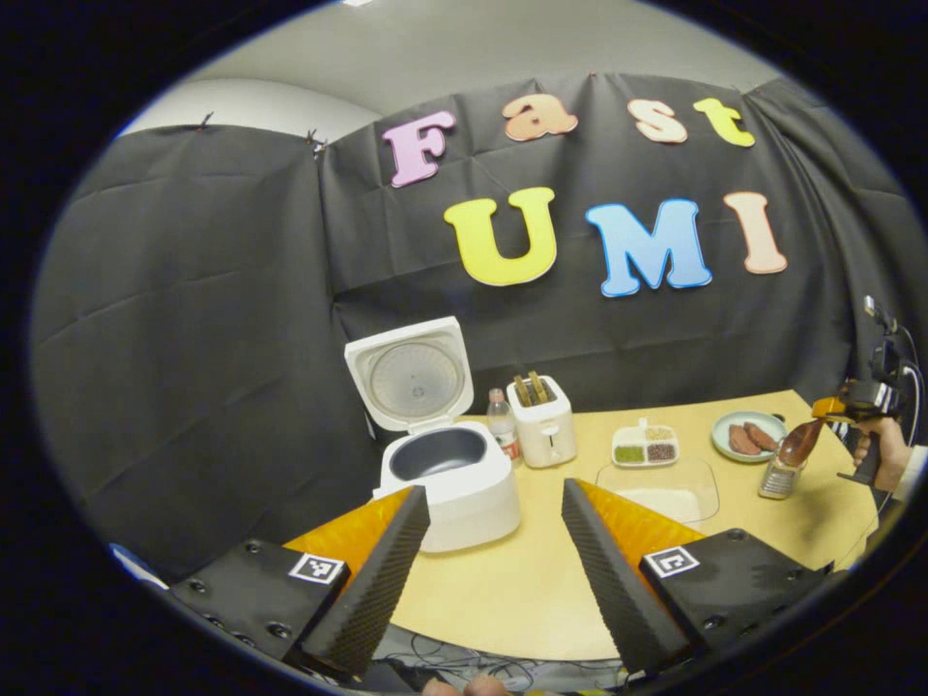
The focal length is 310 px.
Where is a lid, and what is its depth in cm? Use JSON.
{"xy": [408, 365], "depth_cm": 65.2}
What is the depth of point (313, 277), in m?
1.008
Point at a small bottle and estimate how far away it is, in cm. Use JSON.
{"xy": [499, 407], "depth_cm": 70.8}
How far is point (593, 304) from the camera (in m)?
0.908
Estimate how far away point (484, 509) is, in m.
0.447
